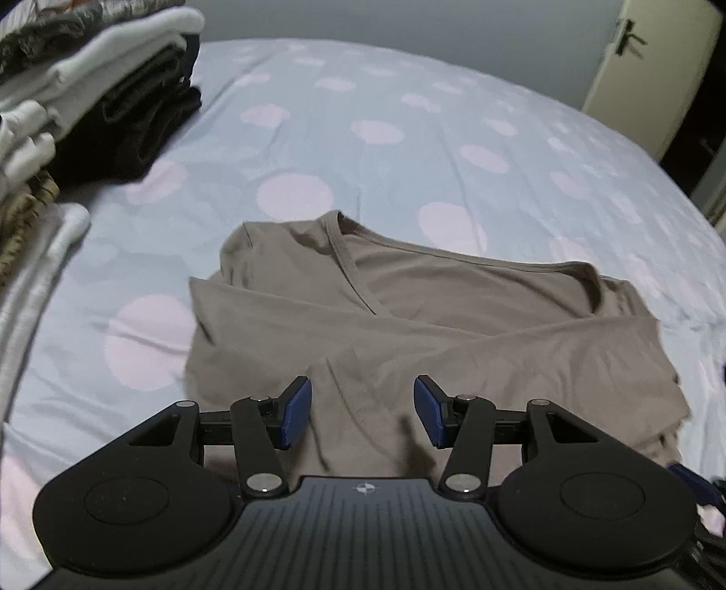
Input: From where this photo was taken, how far away is the pale blue bedsheet seen at (408, 113), in centimeters? Just the number.
Output: 46.1
Input: The spot at (348, 307) is how far from the pale blue bedsheet seen at (408, 113), in centimeters? Just the number.
Output: 38.1
Input: The taupe V-neck shirt seen at (453, 317) — depth, in centimeters? Just the number.
Output: 24.5
Input: In this picture, how far from the camera is the spot at (257, 62), in centimeters? Just the number.
Output: 55.5
Input: Depth reading at the spot at (266, 363), in centimeters? Just the number.
Output: 18.3
Input: Work out how far the spot at (605, 311) is from the camera's viewpoint. Report lengths in centimeters. Just the number.
Output: 27.4
Input: Tell me the distance between the camera and the spot at (348, 307). Report lengths in centimeters. Just the number.
Output: 23.2
Input: How far does the spot at (460, 443) lie from the point of view of this shot, in centimeters? Just the number.
Output: 7.7
